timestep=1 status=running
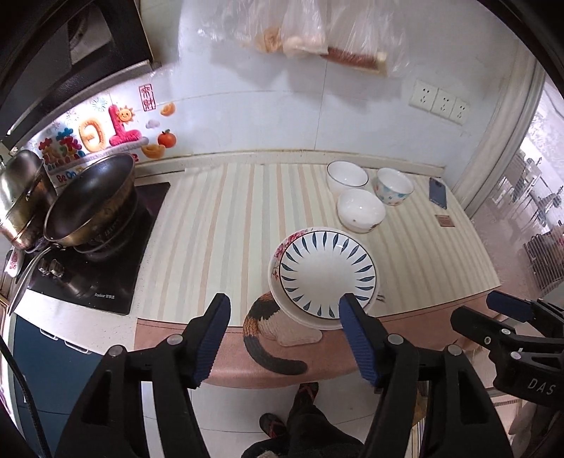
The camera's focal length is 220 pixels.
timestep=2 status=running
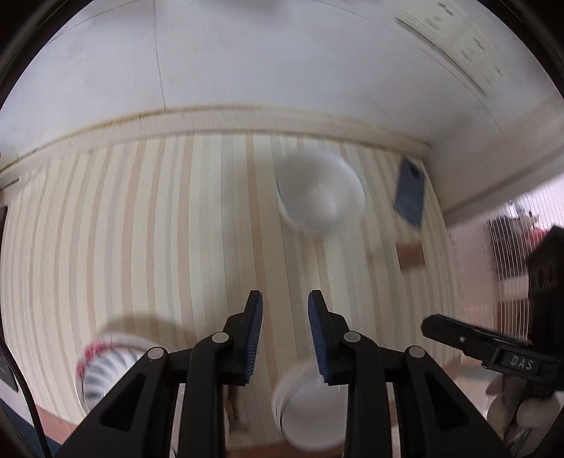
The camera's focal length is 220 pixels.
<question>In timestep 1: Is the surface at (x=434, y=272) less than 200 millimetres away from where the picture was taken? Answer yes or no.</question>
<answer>No.</answer>
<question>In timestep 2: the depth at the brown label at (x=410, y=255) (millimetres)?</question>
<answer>About 336 millimetres.</answer>
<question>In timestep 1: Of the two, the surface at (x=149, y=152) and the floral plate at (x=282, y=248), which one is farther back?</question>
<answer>I think the surface at (x=149, y=152).</answer>
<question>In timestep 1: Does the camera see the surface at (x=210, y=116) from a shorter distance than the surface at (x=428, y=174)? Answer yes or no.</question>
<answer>Yes.</answer>
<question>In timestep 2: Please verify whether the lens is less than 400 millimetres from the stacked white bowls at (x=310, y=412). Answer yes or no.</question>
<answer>Yes.</answer>
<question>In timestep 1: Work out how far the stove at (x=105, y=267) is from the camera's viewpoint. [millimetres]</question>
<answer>384 millimetres, roughly.</answer>
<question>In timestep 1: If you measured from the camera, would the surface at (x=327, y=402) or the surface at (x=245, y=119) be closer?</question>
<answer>The surface at (x=245, y=119), it seems.</answer>
